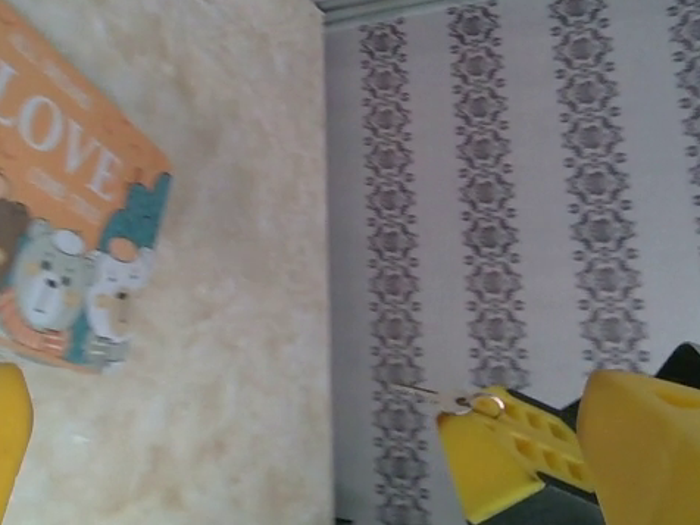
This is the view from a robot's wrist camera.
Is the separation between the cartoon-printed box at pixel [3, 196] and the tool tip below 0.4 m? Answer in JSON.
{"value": true}

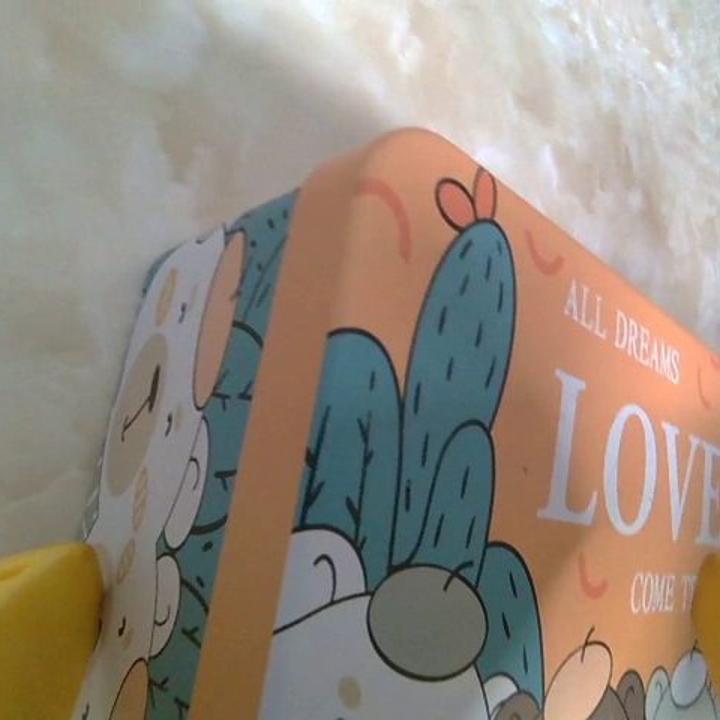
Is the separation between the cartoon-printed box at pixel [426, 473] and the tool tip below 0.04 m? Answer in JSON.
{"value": true}

